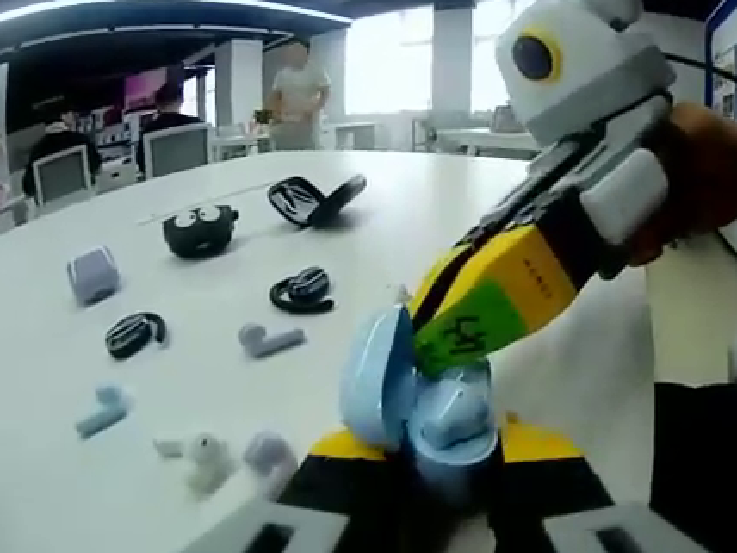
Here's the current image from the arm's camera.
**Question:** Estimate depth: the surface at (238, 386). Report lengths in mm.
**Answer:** 156

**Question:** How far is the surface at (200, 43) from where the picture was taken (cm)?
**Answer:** 494

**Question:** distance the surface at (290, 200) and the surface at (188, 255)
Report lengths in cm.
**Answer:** 12

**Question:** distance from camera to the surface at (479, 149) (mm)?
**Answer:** 2304

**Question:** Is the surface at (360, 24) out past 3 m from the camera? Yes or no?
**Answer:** yes

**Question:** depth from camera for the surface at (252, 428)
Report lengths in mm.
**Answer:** 133

